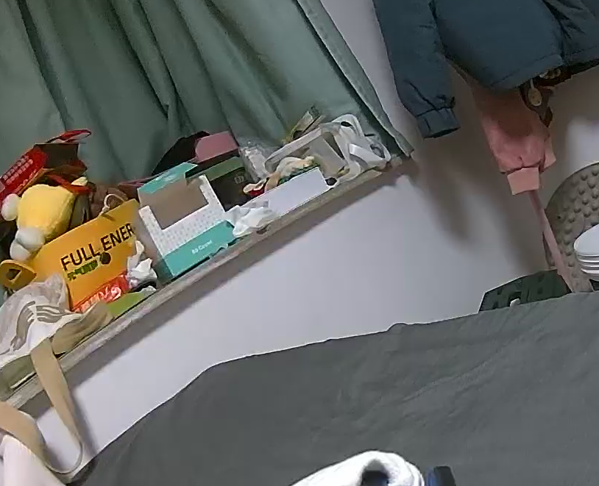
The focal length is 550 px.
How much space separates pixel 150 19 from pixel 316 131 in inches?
29.69

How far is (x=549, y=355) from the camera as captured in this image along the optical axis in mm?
360

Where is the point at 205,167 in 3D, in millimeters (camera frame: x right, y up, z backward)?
(-255, 208, -1472)

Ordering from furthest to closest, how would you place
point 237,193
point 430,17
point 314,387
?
point 237,193 → point 430,17 → point 314,387

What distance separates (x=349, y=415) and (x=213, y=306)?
1.786 ft

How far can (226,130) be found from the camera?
5.350 feet

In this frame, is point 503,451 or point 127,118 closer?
point 503,451

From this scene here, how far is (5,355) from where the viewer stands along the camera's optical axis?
32.11 inches

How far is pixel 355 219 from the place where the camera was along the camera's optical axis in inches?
48.19

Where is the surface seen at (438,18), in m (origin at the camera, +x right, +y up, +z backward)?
(0.265, 0.481, -1.069)

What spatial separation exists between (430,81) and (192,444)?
82.5cm

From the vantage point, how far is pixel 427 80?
1.071 meters

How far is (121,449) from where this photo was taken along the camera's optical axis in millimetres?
725

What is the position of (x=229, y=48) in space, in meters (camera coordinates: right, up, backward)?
(-0.207, 0.540, -1.457)

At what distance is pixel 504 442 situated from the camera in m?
0.294

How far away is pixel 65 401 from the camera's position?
28.41 inches

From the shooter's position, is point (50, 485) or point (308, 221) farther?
point (308, 221)

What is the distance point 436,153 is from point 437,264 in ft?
1.024

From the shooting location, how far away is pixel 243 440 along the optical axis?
522 millimetres

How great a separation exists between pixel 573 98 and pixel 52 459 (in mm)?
1462

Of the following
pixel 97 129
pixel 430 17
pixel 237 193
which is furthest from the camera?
pixel 97 129

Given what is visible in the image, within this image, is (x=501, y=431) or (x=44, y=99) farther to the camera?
(x=44, y=99)

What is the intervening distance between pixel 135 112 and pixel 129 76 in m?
0.131
